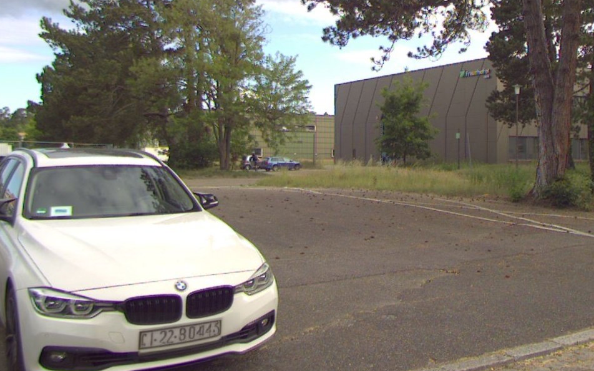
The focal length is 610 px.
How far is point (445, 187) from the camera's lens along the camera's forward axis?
19280 mm

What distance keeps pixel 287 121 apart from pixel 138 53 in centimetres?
1279

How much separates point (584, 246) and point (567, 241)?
0.43m

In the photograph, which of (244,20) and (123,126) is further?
(123,126)

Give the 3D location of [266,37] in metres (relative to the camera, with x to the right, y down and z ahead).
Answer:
(-2.37, -11.20, 47.87)

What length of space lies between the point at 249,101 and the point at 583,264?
36027 mm

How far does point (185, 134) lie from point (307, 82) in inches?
406

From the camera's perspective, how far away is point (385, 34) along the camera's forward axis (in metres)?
12.9

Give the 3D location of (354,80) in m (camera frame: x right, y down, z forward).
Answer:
(6.97, -12.22, 72.88)

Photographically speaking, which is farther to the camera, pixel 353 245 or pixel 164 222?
pixel 353 245

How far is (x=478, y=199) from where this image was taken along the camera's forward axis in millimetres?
16246

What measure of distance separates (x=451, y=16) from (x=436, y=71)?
4857 cm

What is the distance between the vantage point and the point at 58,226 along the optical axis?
4596mm

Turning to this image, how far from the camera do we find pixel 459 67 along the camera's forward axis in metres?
57.2

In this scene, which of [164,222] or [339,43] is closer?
[164,222]

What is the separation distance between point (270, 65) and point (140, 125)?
18993 mm

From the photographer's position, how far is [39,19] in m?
45.7

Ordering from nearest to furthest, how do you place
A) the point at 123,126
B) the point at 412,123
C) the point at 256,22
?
the point at 256,22 → the point at 412,123 → the point at 123,126

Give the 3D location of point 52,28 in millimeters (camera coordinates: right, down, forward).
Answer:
(-17713, -10981, 45060)

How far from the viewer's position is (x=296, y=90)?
137ft

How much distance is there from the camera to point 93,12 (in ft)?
156

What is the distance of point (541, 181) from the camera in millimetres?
15925

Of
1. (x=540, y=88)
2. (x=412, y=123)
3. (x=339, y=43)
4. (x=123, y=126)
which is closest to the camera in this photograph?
(x=540, y=88)
